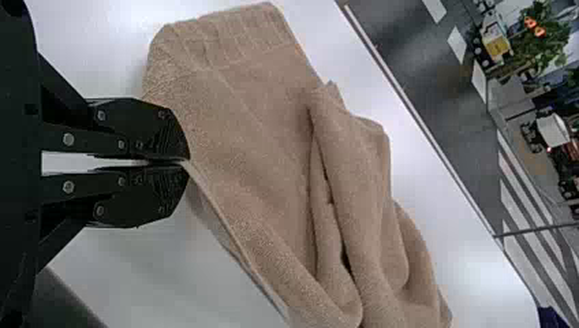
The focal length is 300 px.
Pixel <542, 241> or pixel <145, 242>, farther from camera? Answer in JSON.
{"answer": "pixel <542, 241>"}
Pixel <213, 209> or pixel <493, 88>, farther from camera? Answer in JSON.
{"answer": "pixel <493, 88>"}
Pixel <537, 274> or pixel <490, 144>, farther from camera? Answer in JSON.
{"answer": "pixel <490, 144>"}
Now find how far pixel <439, 134> is from pixel <213, 209>. [metres] Answer in JSON.
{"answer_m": 3.54}
Pixel <439, 134> — depth (metres)? Answer in JSON.
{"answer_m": 3.31}
How far does pixel <493, 88> sit from pixel <145, 242> (metres)? Answer in JSON.
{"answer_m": 8.09}
